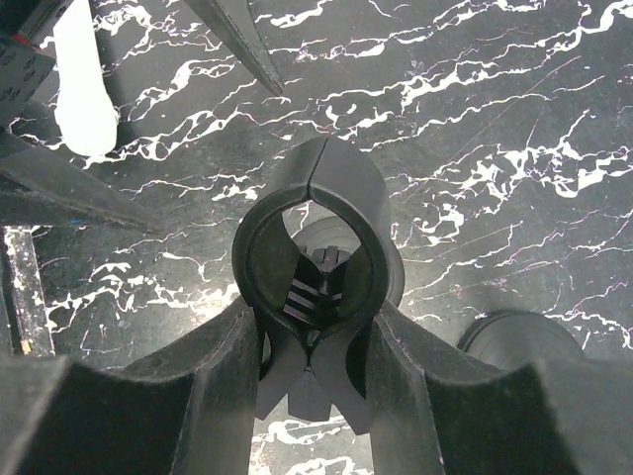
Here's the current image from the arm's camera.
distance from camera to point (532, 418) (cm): 4
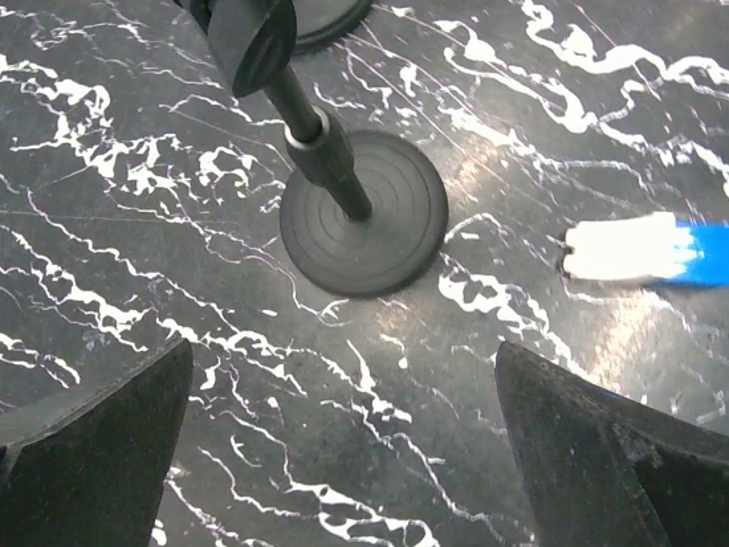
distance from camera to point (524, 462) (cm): 13
